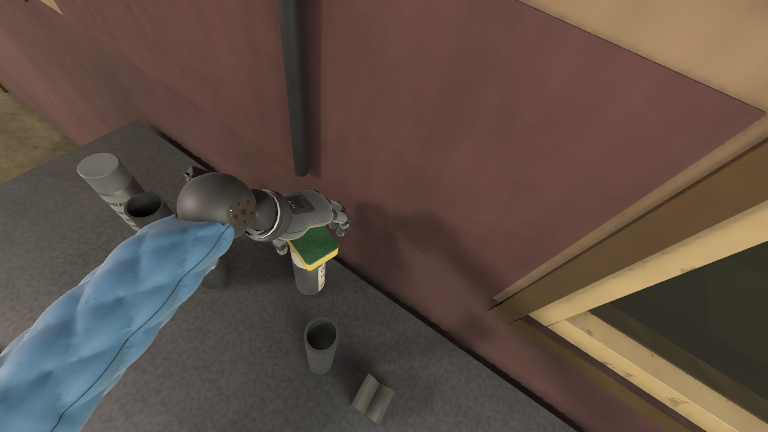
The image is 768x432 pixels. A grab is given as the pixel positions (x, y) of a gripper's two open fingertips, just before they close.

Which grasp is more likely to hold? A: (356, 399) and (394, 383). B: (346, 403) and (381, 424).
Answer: B

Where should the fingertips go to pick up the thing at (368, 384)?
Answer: [[354, 386], [388, 411]]

